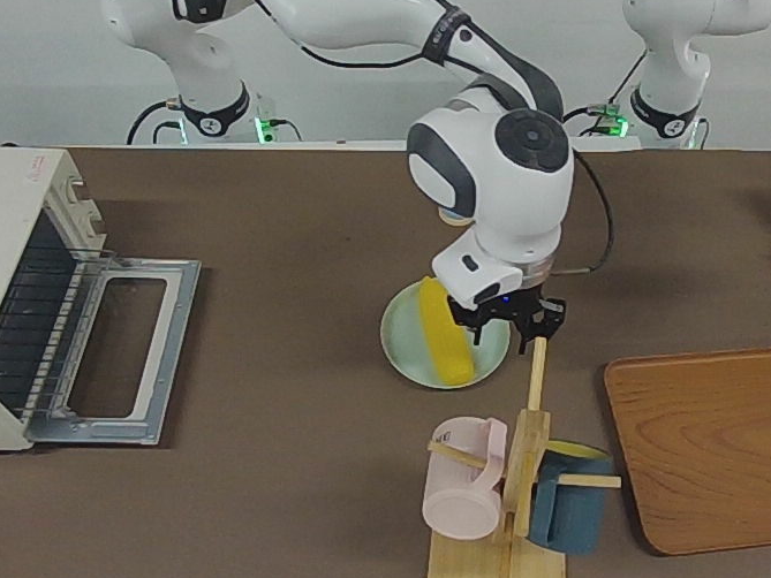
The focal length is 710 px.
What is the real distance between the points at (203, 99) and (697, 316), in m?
0.896
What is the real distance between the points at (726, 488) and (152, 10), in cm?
105.0
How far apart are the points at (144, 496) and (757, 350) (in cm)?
84.6
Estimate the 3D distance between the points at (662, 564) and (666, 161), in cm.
68.9
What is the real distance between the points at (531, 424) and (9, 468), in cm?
70.5
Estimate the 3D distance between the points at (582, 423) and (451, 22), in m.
0.535
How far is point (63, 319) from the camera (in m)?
0.985
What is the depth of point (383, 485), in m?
0.896
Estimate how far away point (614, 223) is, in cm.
115.2
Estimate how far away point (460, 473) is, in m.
0.691
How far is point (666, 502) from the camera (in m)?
0.879
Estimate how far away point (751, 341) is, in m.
1.021
